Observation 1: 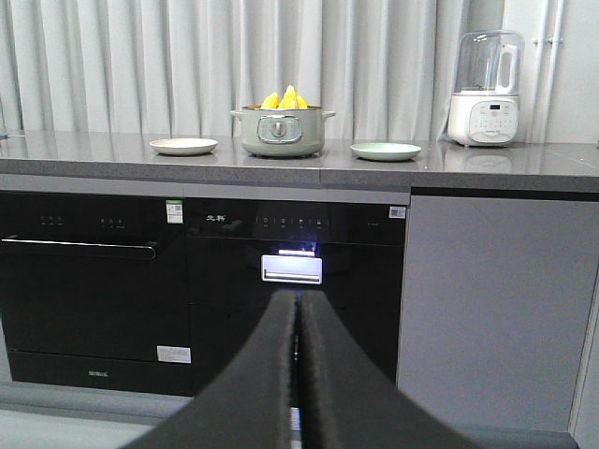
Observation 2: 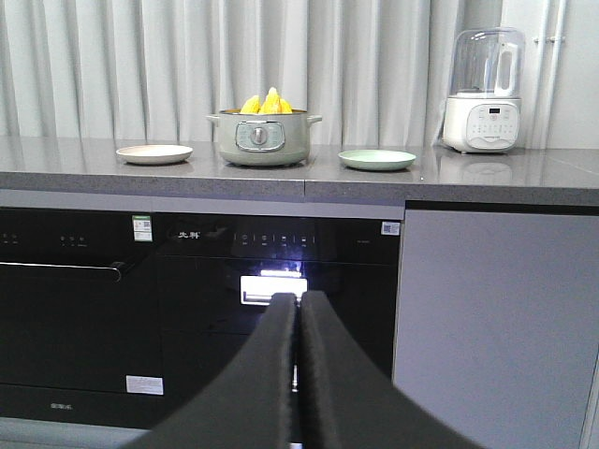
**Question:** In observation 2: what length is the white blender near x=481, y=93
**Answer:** Maybe 0.36 meters.

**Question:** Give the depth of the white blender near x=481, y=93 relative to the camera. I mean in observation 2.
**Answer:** The camera is 1.41 meters from the white blender near x=481, y=93.

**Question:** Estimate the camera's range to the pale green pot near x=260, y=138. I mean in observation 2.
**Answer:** The depth is 1.17 meters.

